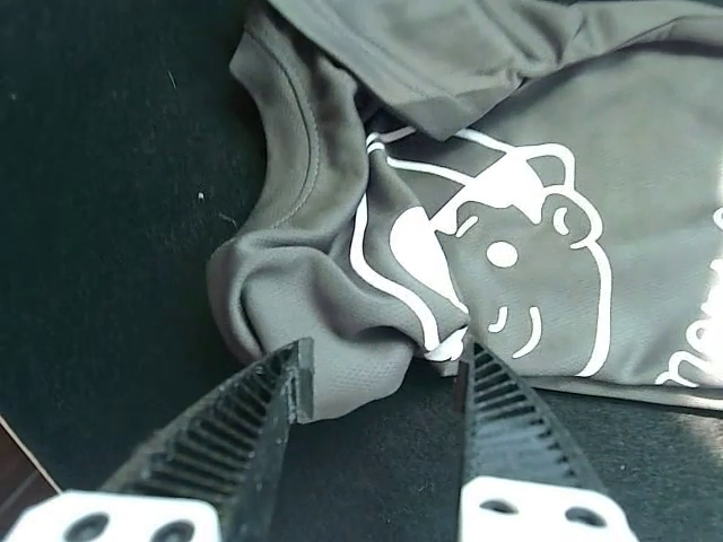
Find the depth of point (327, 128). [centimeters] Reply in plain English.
In camera coordinates, point (327, 128) has a depth of 17.6 cm.
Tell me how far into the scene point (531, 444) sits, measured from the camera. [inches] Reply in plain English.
The camera sees point (531, 444) at a depth of 3.6 in.
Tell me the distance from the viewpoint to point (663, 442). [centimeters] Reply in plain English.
From where the picture was taken, point (663, 442) is about 17.6 cm away.
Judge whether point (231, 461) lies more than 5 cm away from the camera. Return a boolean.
True
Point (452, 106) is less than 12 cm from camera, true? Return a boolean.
False
